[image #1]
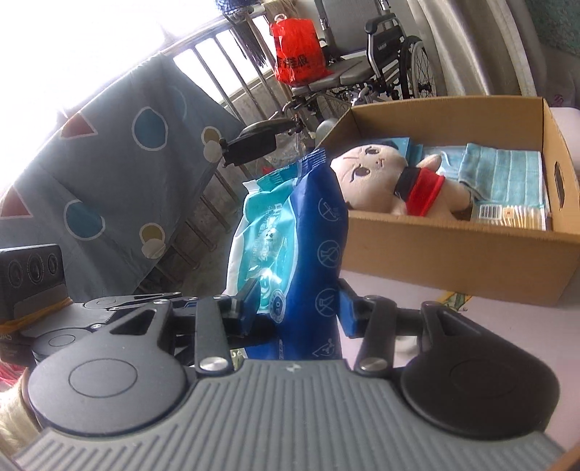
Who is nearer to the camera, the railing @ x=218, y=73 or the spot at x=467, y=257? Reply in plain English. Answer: I'd say the spot at x=467, y=257.
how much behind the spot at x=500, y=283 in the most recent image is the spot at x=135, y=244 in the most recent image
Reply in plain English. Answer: That's about 1.08 metres.
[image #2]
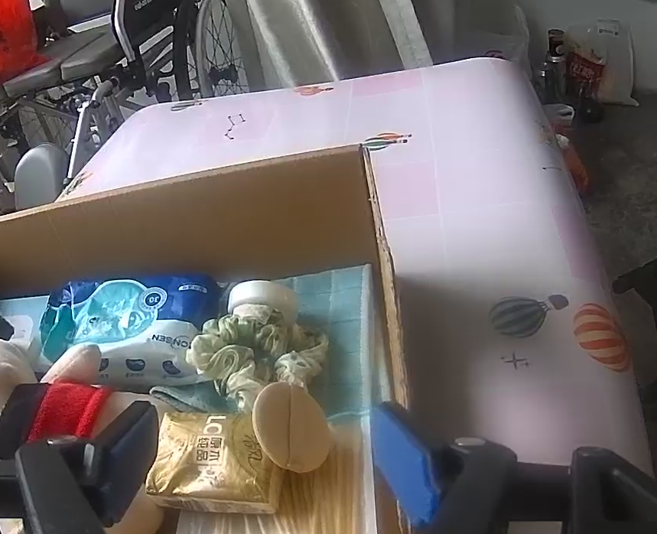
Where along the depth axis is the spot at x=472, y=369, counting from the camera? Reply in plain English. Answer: 0.39 metres, roughly.
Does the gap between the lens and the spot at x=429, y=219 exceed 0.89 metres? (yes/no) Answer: no
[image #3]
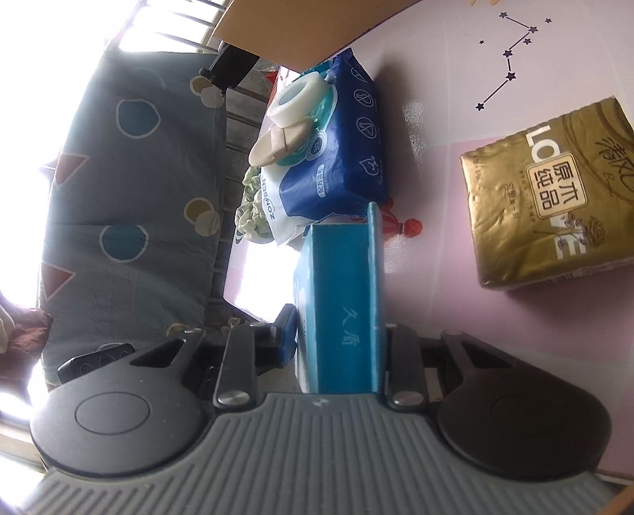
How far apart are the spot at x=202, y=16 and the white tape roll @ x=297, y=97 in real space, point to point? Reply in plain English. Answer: I get 1.82 metres.
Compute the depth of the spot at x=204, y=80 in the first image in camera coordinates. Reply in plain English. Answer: Maybe 1.41 metres.
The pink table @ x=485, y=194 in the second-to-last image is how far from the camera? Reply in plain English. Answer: Maybe 0.54 metres.
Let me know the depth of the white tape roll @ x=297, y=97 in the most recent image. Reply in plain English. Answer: About 0.19 metres from the camera.
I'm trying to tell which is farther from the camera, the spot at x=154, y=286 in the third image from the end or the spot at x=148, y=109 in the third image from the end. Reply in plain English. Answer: The spot at x=154, y=286 in the third image from the end is further.
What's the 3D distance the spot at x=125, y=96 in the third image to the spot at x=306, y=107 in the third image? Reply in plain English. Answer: About 1.40 metres apart.
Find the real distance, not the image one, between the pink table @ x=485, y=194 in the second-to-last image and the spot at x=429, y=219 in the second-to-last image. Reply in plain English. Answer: Roughly 0.07 metres in a straight line.
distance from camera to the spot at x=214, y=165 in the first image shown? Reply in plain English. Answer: 1.50 metres, roughly.
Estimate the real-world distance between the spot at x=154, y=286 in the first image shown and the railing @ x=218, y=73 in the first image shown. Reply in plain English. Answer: The distance is about 1.39 metres.
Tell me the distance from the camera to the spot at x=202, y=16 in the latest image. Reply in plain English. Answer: 1.25 metres.
